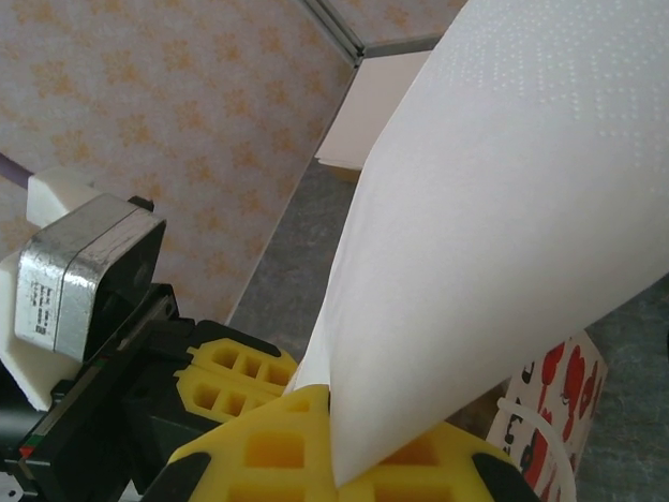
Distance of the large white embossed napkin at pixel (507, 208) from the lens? 6.7 cm
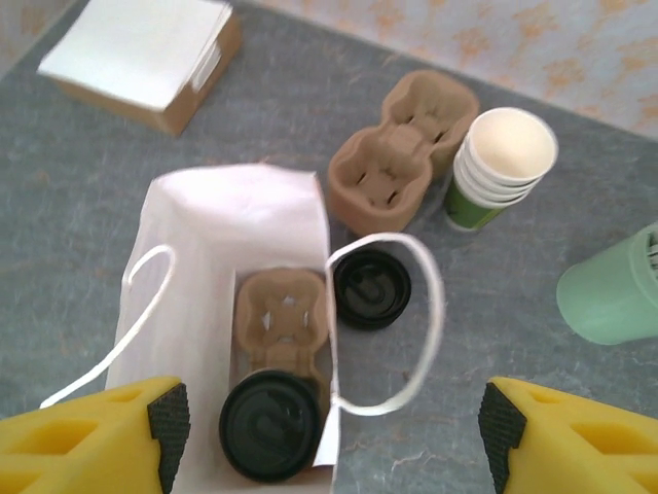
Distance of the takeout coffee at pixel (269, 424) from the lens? 33.5 cm
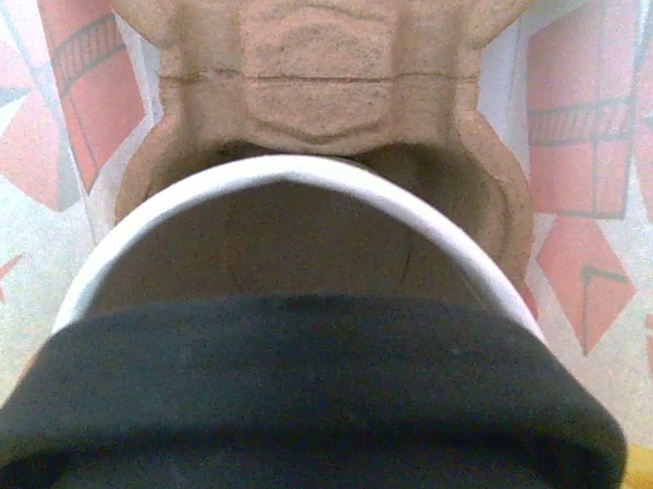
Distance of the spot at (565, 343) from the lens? 19.5 cm
